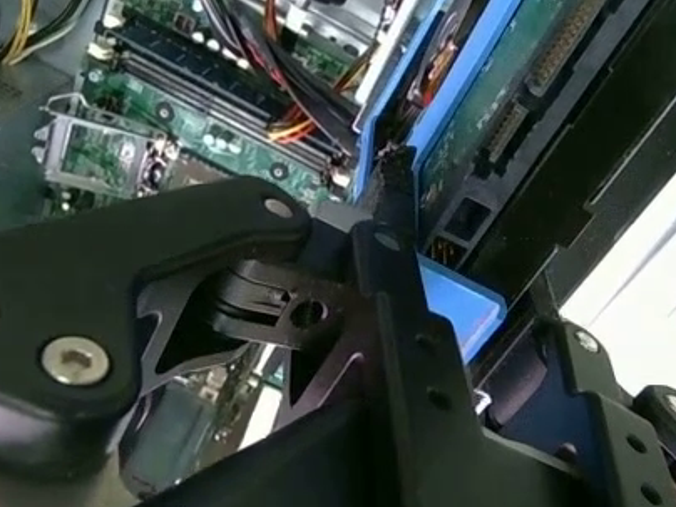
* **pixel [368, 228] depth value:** 12.0 cm
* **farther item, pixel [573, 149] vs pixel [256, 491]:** Pixel [573, 149]
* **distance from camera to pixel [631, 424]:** 9.2 cm
